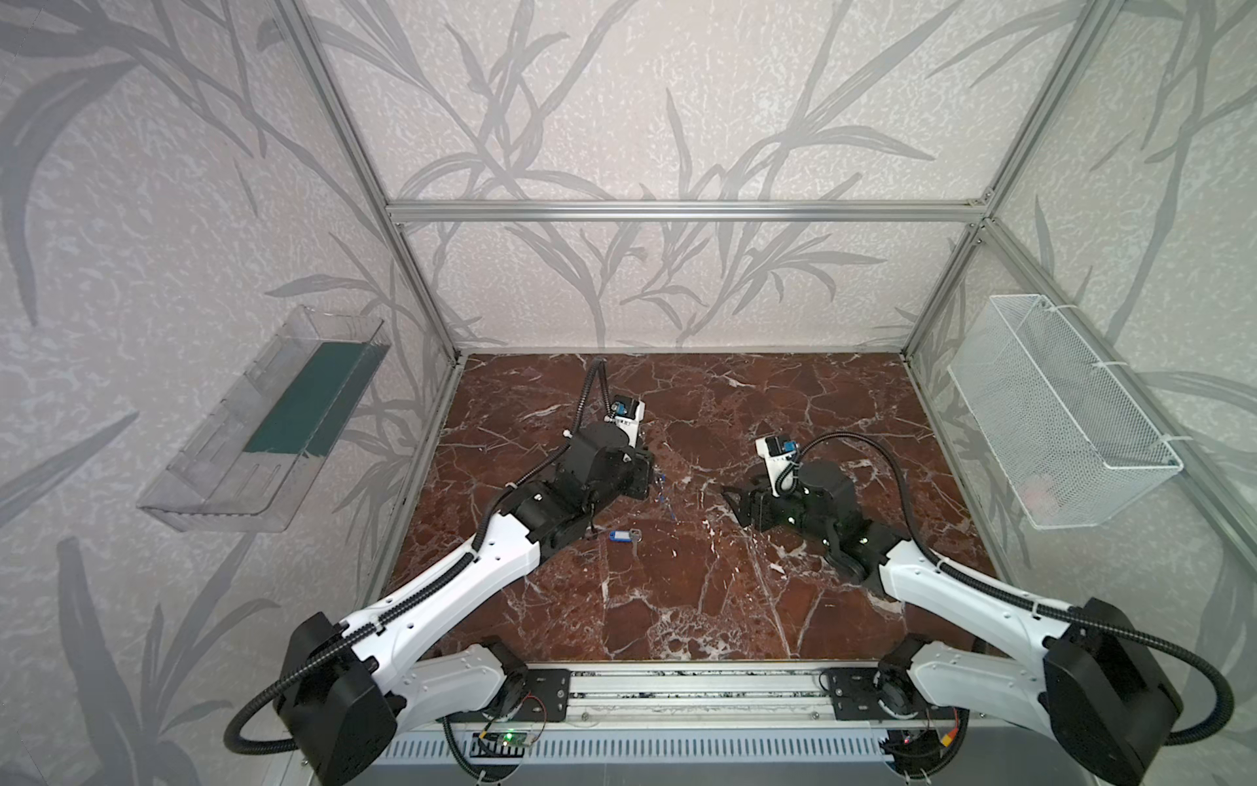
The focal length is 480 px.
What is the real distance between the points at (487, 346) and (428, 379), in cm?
16.9
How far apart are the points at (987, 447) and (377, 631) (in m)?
0.906
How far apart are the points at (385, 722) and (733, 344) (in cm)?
104.2
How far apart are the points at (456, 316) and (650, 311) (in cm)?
48.1
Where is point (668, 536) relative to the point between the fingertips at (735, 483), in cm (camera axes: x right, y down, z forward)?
-11.5, 11.9, 9.4
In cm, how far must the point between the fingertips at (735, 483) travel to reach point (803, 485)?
19.8
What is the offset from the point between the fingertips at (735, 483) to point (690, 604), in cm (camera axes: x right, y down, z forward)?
-7.7, 21.4, 1.4
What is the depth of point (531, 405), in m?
1.134
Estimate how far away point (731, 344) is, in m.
1.277
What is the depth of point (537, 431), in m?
1.087
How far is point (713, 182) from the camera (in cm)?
95.0
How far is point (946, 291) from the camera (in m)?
1.109
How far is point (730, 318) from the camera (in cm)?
122.1
